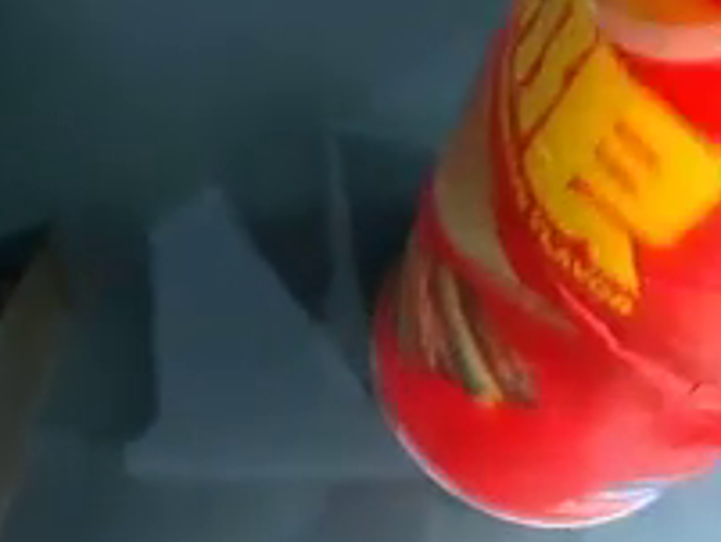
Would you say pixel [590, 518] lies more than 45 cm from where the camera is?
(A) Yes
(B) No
(B)
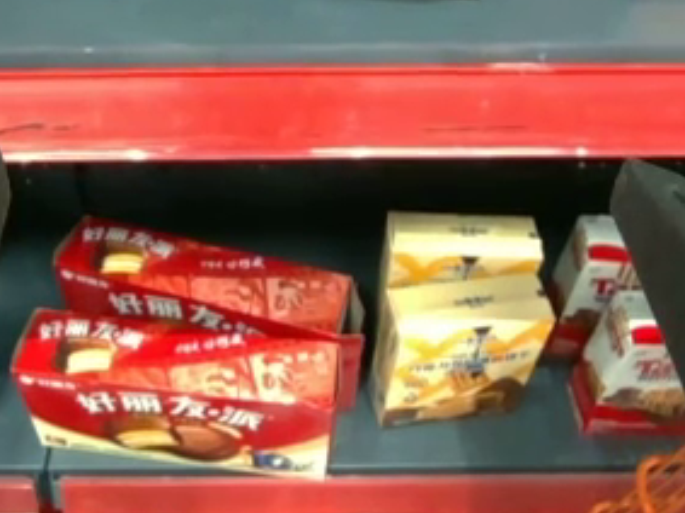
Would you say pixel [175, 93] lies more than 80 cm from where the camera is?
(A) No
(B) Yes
(A)
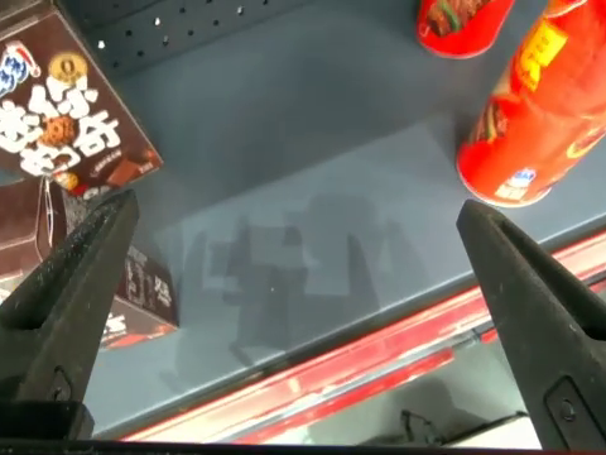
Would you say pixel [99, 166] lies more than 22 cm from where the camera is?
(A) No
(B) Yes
(B)
